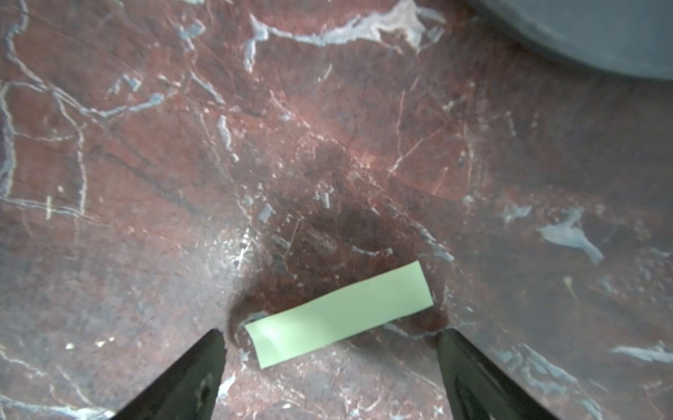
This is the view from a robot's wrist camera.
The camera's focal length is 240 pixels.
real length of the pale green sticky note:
7.7 cm.
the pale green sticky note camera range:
9.4 cm.
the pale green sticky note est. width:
2.0 cm.
